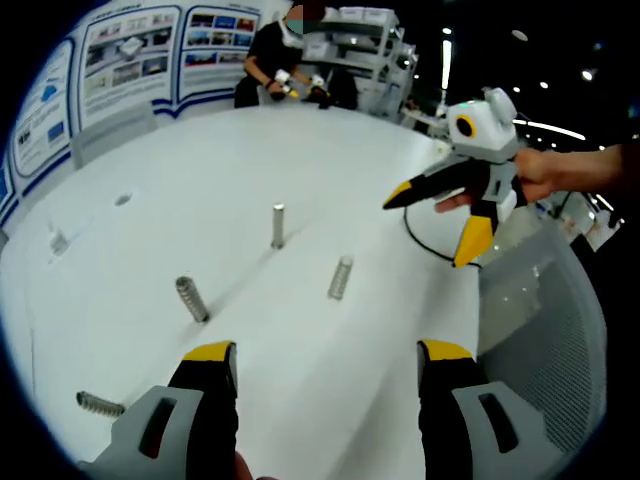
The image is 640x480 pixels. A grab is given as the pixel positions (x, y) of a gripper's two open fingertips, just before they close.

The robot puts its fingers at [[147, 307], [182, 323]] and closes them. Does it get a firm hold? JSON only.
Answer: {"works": false, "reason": "slips"}

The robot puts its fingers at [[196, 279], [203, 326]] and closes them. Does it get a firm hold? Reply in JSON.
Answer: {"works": true}

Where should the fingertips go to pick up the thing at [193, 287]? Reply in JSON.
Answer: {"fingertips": [[167, 314], [224, 292]]}

